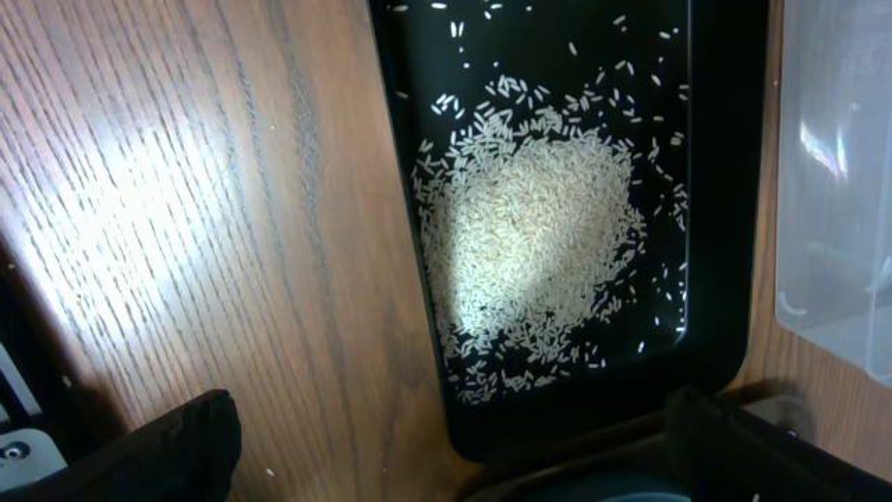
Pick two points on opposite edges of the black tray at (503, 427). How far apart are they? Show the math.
Actual size ~ 19.1 cm
Opposite edges: (413, 230), (753, 230)
Size in the image = 753 - 413 = 340 px
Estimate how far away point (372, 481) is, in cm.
28.7
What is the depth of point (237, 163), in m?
0.22
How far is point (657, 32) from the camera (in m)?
0.24
